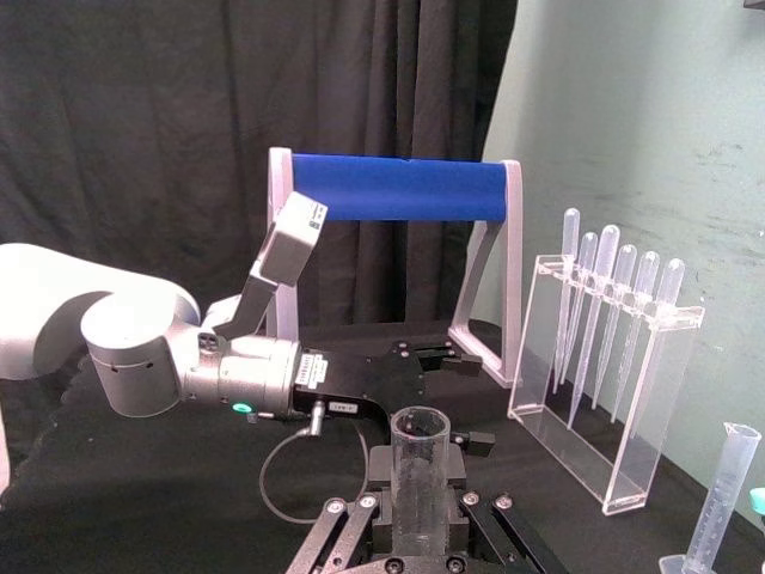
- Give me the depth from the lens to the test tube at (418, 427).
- 14.6 centimetres from the camera.
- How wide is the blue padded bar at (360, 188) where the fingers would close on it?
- About 6.6 centimetres across.
